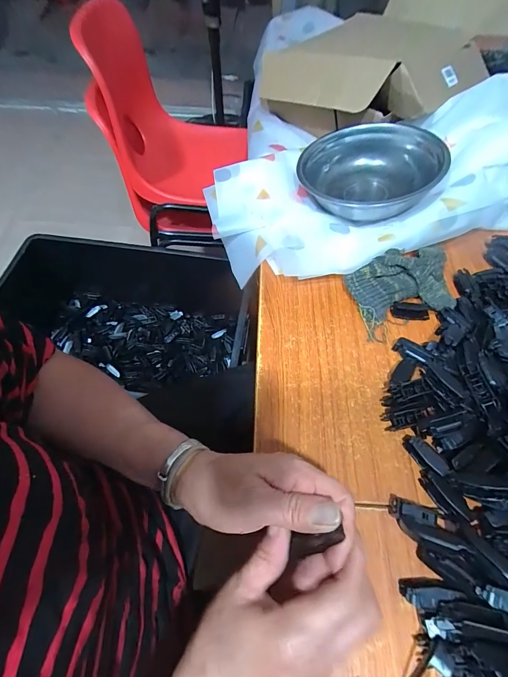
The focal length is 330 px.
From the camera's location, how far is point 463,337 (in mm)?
366

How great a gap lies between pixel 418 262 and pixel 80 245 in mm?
803

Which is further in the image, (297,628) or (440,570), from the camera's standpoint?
(440,570)

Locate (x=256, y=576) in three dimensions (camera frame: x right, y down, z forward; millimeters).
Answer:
(2, 162, 226)

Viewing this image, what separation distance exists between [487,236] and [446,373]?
0.27 meters

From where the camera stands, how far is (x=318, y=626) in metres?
0.20

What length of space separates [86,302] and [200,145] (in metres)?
0.59

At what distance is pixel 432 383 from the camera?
340 millimetres

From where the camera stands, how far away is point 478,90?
48.3 cm

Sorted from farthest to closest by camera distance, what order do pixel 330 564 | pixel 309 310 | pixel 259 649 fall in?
pixel 309 310 → pixel 330 564 → pixel 259 649

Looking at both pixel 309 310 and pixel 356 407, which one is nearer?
pixel 356 407

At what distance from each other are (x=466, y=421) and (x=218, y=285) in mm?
725

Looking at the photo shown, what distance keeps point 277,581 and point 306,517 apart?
5.8 centimetres

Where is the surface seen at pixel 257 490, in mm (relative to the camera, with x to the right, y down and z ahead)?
(2, 102, 222)

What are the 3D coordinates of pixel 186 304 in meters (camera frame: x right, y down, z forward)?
(-0.205, -0.104, 1.011)

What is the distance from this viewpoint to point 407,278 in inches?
16.75

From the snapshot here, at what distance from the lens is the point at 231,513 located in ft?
0.72

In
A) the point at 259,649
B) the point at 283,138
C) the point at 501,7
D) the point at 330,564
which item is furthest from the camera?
the point at 501,7

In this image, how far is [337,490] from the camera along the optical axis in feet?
0.77

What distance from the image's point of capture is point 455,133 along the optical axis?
20.32 inches

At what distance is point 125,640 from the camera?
0.28 m

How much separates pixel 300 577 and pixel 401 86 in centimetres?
60.1

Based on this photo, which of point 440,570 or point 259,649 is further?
point 440,570
